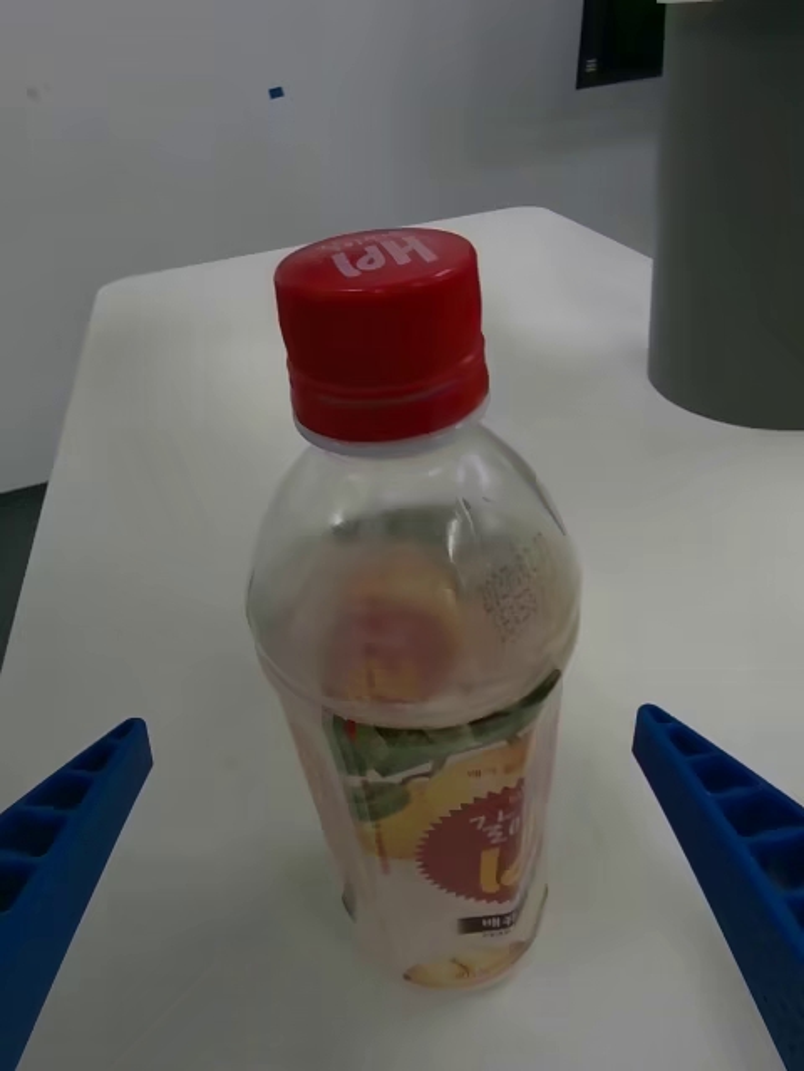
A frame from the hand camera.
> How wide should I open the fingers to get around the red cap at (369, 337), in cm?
Probably around 2.8 cm.
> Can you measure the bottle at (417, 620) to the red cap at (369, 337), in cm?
Approximately 4.5 cm.
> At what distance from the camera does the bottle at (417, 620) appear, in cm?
Close to 10.7 cm.
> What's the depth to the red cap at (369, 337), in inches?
Close to 3.5 in.
